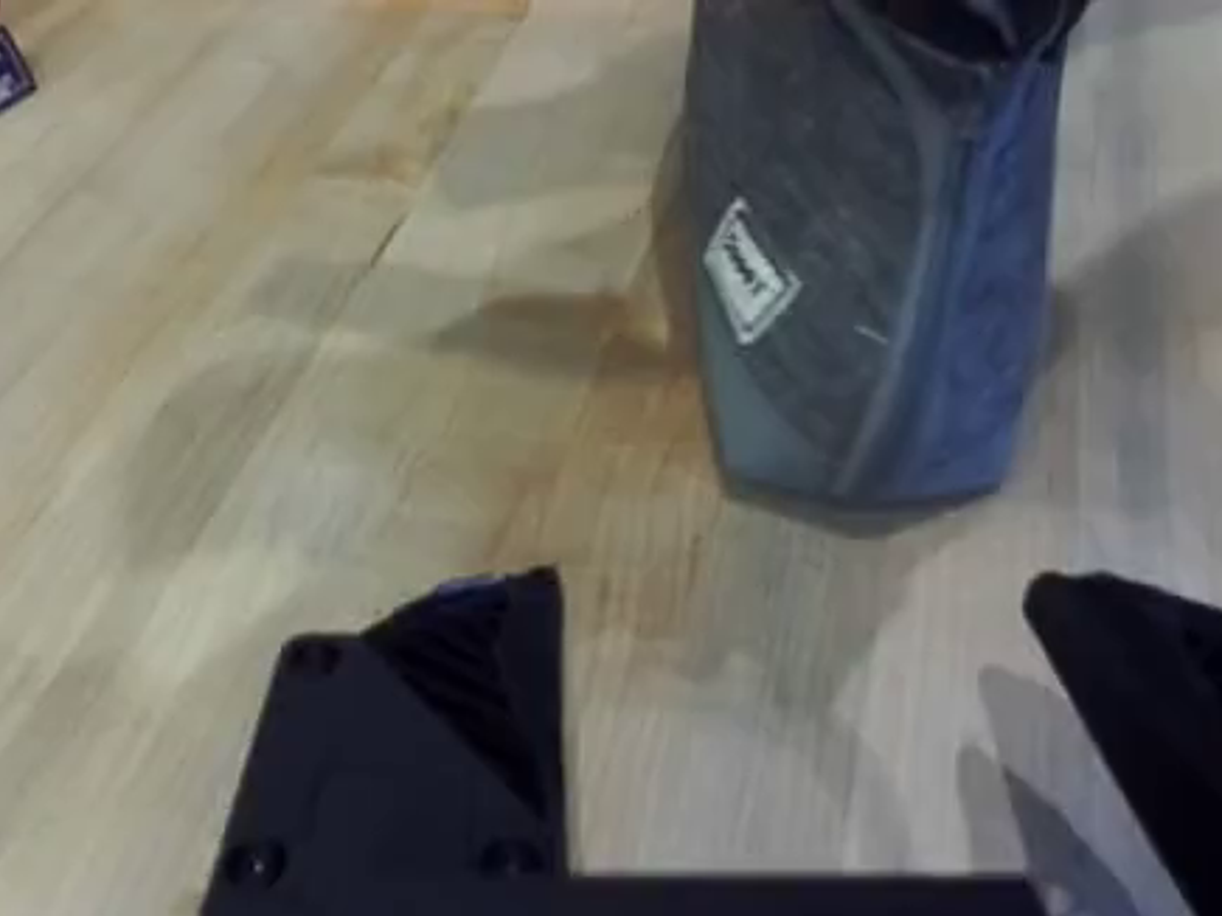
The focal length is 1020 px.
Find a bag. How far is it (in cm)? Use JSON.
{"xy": [869, 257], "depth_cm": 22.6}
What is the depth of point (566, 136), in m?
0.388
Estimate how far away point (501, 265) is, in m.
0.345
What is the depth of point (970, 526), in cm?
26.6
